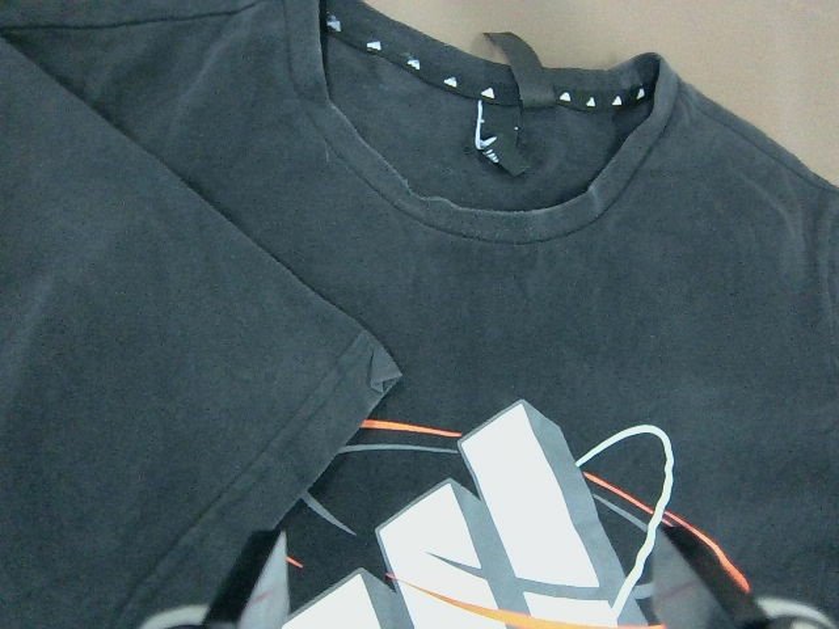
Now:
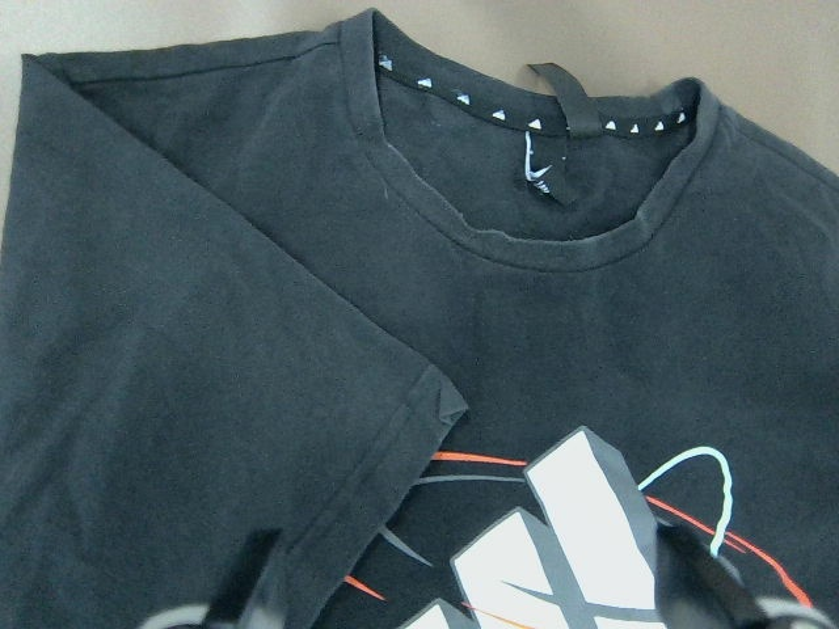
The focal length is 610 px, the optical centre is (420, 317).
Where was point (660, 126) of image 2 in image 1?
[617, 101]
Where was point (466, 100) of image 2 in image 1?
[416, 65]
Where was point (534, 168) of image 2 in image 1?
[484, 137]
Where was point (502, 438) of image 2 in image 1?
[437, 408]
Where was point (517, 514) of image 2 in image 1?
[448, 485]
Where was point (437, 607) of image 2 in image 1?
[358, 577]
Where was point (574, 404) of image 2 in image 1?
[514, 377]
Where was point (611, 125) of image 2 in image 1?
[566, 96]
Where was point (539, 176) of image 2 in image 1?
[488, 144]
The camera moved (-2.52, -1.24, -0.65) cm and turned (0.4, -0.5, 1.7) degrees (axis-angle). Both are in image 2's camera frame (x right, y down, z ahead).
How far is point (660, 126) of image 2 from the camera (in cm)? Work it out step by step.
Match in image 1: (617, 101)
Lens distortion: small
Corrected for the turn = (617, 101) rotated by (-0.4, 0.5, -1.7) degrees = (616, 99)
Shift in x = 616 − 660 = -44 px
Pixels from centre = 616 − 420 = 196 px
Depth = (focal length × move right − pixels from centre × move ahead) / shift = (610 × (-2.52) − 196 × (-0.65)) / (-44) = (-1537.2 − (-127.4)) / (-44) = -1409.8 / (-44) = 32.0 cm
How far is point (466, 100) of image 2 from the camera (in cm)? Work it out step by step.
Match in image 1: (416, 65)
Lens distortion: small
Corrected for the turn = (416, 65) rotated by (-0.4, 0.5, -1.7) degrees = (414, 70)
Shift in x = 414 − 466 = -52 px
Pixels from centre = 414 − 420 = -6 px
Depth = (focal length × move right − pixels from centre × move ahead) / shift = (610 × (-2.52) − (-6) × (-0.65)) / (-52) = (-1537.2 − 3.9) / (-52) = -1541.1 / (-52) = 29.6 cm
